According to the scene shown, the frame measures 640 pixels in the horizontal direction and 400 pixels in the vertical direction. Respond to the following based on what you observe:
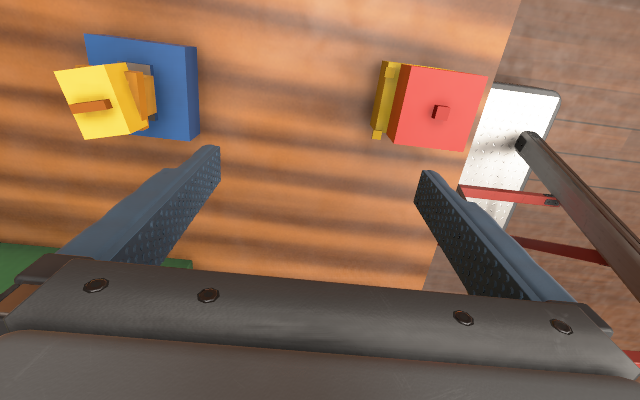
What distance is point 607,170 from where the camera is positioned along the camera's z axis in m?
1.362

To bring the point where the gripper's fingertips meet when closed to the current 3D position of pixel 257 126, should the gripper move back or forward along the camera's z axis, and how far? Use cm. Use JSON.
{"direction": "forward", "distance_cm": 11.4}

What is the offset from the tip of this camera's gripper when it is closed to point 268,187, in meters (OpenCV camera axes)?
(-0.057, 0.002, 0.143)

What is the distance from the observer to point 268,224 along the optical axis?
14.63 inches

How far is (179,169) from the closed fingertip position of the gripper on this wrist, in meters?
0.087

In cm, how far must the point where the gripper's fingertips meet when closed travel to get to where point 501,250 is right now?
11.5

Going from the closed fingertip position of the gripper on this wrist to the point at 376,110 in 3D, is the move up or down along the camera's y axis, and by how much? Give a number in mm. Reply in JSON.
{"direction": "up", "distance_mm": 68}

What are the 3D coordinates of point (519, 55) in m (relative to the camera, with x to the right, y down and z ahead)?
(0.727, -0.527, 1.158)

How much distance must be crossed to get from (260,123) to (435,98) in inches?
6.55

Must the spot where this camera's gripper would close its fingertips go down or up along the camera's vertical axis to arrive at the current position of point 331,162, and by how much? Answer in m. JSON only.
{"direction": "up", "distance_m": 0.024}

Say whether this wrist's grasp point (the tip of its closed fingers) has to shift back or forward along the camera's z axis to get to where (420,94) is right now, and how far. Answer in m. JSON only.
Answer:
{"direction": "forward", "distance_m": 0.039}

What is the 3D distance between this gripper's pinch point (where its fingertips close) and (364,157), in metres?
0.141

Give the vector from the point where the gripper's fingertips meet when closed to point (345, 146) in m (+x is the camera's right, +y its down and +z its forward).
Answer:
(0.026, -0.040, 0.124)

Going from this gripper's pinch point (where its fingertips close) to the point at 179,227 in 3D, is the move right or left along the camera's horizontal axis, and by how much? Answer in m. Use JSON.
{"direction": "left", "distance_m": 0.064}

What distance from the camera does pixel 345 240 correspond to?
15.07 inches

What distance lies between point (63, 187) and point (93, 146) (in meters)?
0.066

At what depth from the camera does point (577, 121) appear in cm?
126.7

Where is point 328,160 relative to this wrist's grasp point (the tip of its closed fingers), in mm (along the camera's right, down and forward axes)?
(9, -26, 130)

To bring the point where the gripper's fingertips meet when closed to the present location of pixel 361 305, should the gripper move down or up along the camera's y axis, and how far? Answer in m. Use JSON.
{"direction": "down", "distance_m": 0.041}

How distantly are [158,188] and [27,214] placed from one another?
348mm
